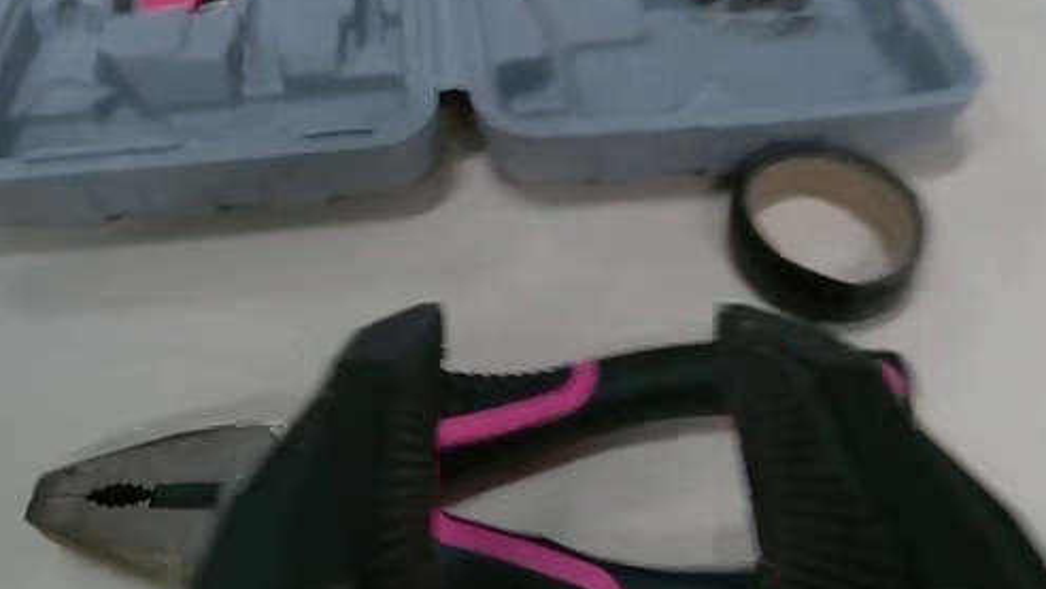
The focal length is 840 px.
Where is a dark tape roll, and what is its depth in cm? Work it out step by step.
Position in the image: (832, 173)
Edge pixels: (729, 223), (924, 241)
Apparent size = sqrt((924 - 729)^2 + (241 - 223)^2) = 196 px
Real size: about 4.1 cm
Distance from the camera = focal length * real size / apparent size = 840 * 4.1 / 196 = 17.6 cm
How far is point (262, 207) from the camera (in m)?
0.198
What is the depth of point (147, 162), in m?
0.177
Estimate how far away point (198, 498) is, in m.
0.139
